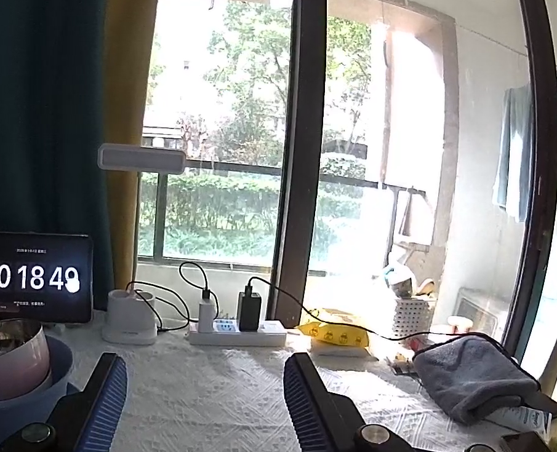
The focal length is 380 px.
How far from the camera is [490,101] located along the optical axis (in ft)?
6.045

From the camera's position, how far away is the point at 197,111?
898mm

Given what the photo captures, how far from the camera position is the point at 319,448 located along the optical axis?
0.257 ft

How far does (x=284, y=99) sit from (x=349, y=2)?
105.3 cm

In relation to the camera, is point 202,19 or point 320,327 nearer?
point 320,327

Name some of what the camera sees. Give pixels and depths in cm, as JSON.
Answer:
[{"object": "power strip", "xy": [238, 337], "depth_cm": 67.5}]

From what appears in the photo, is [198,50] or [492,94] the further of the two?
[492,94]

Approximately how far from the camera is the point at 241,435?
1.350 feet

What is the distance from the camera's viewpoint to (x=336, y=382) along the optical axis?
0.577 metres

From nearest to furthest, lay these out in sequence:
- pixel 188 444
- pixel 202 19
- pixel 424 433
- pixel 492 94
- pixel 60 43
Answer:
pixel 188 444 → pixel 424 433 → pixel 60 43 → pixel 202 19 → pixel 492 94

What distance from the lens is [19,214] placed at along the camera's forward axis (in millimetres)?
622

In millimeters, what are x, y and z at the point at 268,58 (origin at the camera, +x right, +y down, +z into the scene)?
(-12, -425, 900)

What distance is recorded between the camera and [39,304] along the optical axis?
579mm

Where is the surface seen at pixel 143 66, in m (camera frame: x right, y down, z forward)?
(-0.240, -0.307, 0.635)

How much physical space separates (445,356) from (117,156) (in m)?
0.668

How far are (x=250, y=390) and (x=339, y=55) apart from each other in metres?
1.532

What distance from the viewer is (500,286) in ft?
7.011

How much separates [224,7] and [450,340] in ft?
3.001
